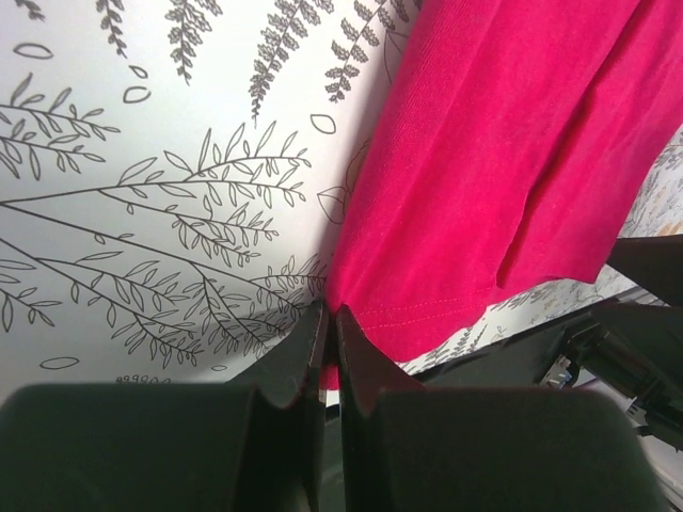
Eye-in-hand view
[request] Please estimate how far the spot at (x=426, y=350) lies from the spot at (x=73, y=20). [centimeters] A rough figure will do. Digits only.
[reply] 18
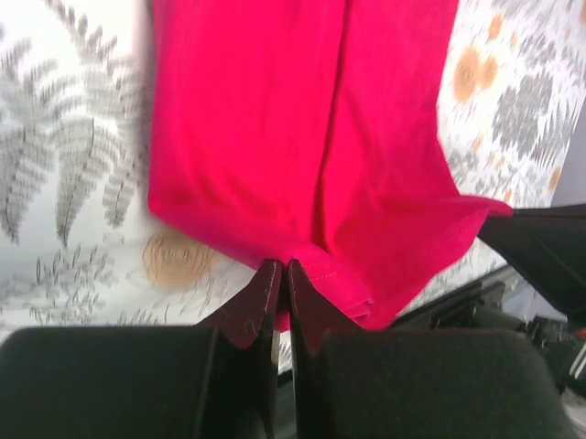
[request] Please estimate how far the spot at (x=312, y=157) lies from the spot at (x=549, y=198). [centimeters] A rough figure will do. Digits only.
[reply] 54
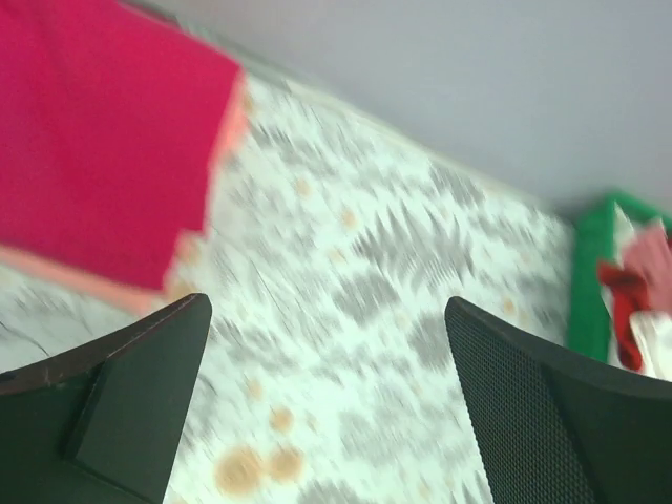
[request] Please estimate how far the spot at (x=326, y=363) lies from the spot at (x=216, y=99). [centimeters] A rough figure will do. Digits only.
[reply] 27
